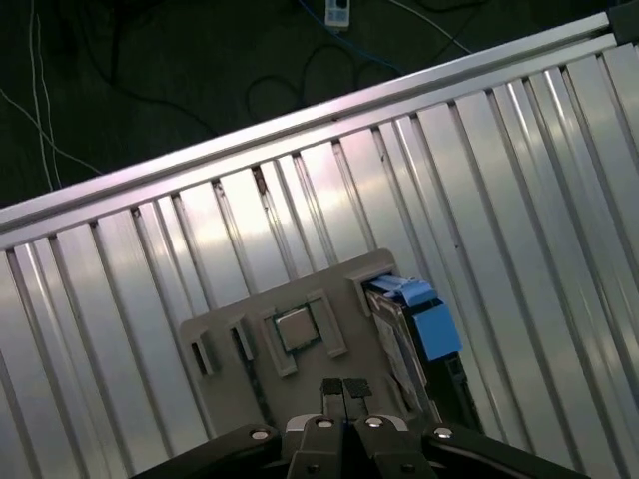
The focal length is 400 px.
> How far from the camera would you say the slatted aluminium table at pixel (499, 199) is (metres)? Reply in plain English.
About 0.383m.
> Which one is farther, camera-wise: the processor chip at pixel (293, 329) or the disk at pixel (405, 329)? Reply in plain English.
The processor chip, it's more distant.
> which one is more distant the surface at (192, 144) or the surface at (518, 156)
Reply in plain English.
The surface at (192, 144) is further.
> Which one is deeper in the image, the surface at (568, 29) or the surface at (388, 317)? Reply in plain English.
My answer is the surface at (568, 29).
